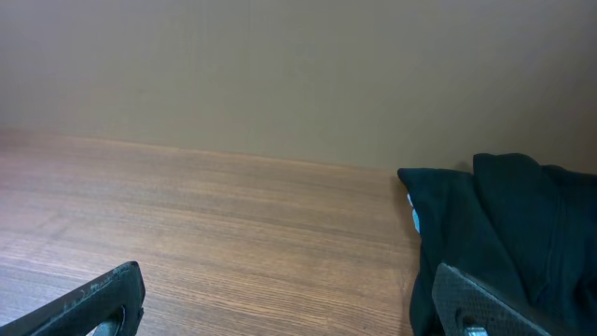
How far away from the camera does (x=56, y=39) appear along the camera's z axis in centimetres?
62.4

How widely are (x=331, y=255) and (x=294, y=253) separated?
1.86 inches

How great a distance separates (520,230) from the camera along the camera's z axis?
0.997ft

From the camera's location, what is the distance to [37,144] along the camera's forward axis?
26.48 inches

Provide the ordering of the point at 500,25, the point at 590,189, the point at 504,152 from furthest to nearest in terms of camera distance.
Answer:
the point at 504,152
the point at 500,25
the point at 590,189

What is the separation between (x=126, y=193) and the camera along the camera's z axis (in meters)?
0.50

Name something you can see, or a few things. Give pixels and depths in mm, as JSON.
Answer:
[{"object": "plain beige wall", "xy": [281, 75], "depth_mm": 571}]

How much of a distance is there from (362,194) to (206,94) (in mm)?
367

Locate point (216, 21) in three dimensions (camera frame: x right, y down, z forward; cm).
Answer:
(-14.4, -26.5, 54.9)

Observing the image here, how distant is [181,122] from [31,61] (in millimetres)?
359

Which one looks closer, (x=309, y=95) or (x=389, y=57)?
(x=389, y=57)

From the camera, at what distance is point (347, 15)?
0.51m

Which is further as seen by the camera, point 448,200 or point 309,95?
point 309,95

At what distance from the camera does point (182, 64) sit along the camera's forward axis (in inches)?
23.54

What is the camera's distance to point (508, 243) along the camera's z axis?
11.48 inches

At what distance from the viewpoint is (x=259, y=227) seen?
429 mm

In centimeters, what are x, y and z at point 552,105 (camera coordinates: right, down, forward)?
(43.6, -10.5, 50.8)

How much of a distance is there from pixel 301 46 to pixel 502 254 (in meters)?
0.44
